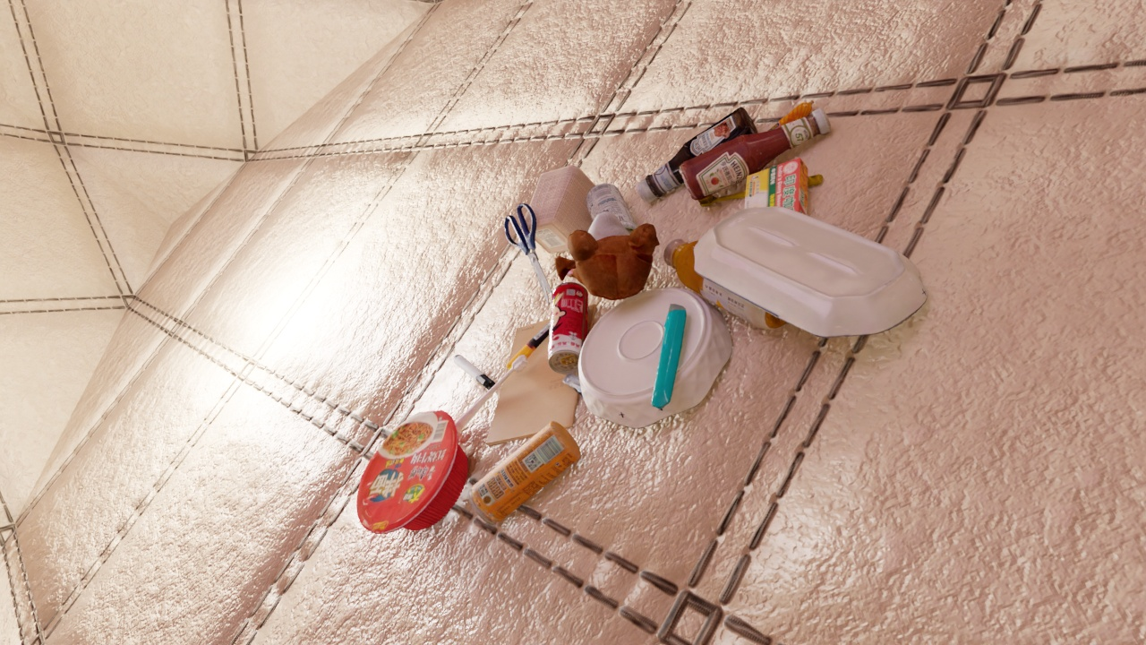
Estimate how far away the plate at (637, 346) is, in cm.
102.0
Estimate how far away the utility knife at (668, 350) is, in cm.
95.6
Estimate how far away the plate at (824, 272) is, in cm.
90.2
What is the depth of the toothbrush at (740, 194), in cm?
112.0
